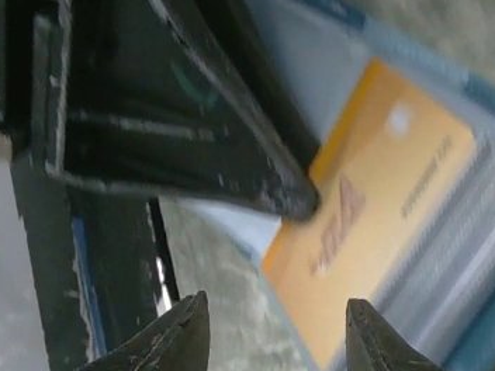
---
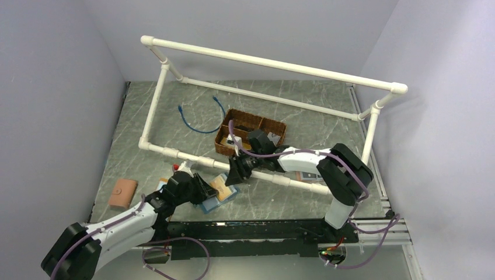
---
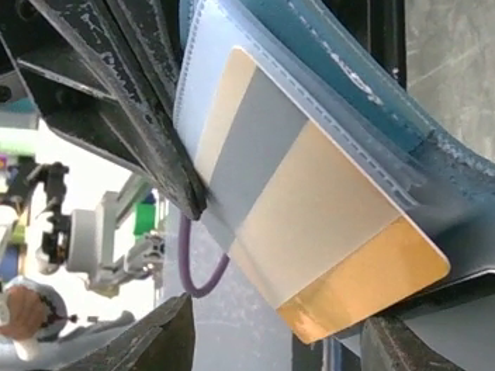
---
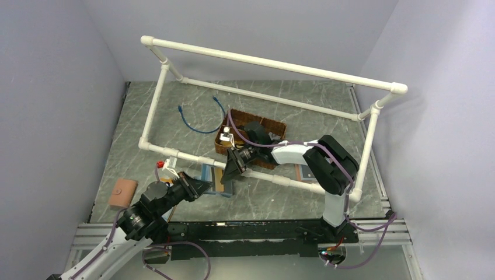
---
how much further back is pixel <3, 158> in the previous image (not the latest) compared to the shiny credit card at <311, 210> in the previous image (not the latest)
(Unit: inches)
99.6

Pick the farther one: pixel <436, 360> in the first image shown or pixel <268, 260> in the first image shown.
pixel <268, 260> in the first image shown

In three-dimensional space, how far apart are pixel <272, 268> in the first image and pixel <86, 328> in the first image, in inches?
6.2

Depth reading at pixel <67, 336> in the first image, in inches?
13.5

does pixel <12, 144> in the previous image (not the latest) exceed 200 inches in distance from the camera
no

